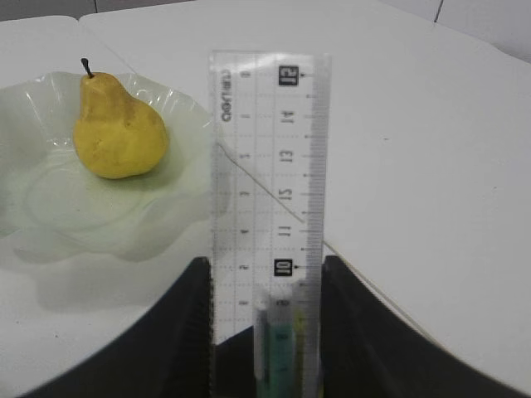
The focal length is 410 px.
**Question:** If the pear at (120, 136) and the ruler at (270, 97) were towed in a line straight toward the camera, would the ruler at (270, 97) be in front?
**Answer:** yes

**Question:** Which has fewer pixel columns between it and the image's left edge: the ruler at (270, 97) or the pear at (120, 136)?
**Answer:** the pear

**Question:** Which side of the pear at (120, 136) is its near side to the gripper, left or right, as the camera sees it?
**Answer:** right

